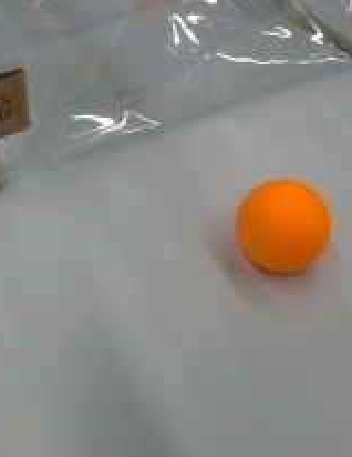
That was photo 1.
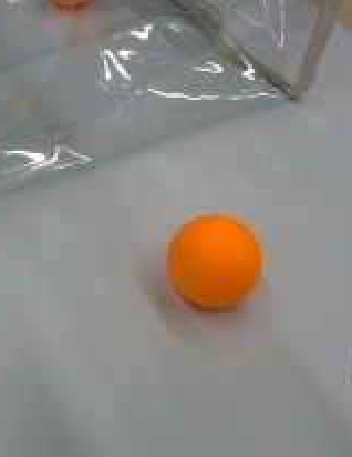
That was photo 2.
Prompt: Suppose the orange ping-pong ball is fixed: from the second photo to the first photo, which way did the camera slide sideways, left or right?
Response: Left

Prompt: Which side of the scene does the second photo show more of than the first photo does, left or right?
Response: Right

